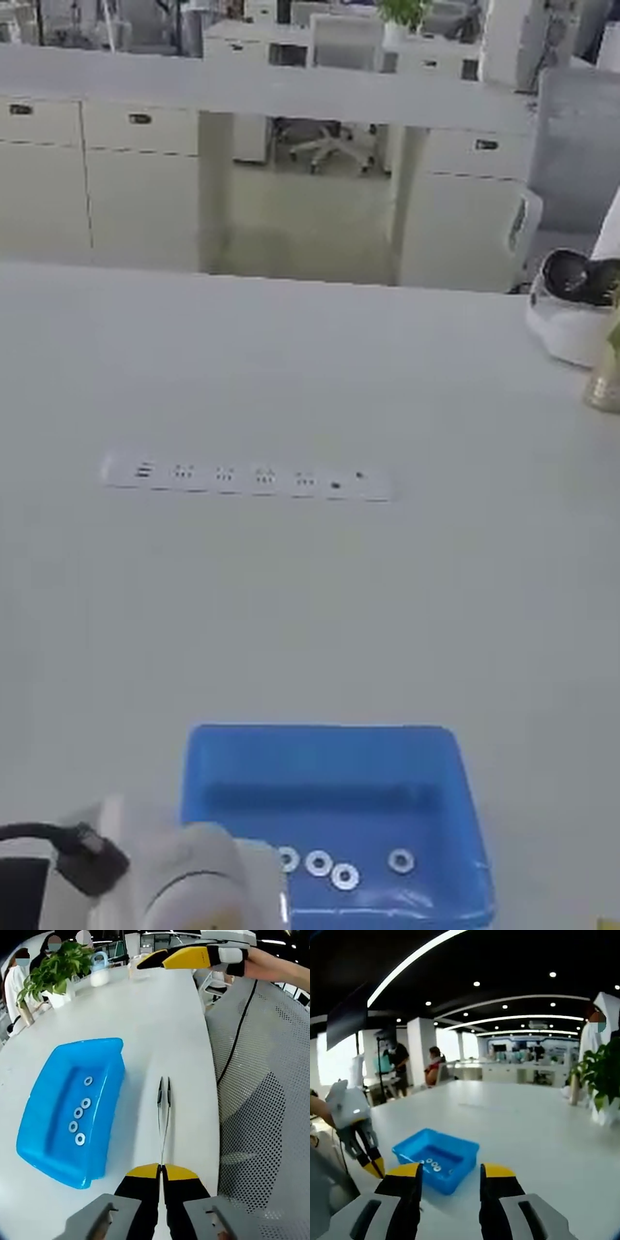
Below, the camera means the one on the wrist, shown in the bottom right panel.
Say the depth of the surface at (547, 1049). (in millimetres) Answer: Looks like 4657 mm.
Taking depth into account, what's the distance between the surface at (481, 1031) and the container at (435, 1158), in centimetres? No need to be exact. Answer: It comes to 580 cm.
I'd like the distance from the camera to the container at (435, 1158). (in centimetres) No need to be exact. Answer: It's roughly 30 cm from the lens.
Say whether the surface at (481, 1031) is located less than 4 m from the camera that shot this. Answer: no
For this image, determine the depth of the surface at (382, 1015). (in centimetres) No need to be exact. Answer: Around 312 cm.
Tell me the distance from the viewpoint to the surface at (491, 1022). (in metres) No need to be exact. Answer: Roughly 5.00 m from the viewpoint.
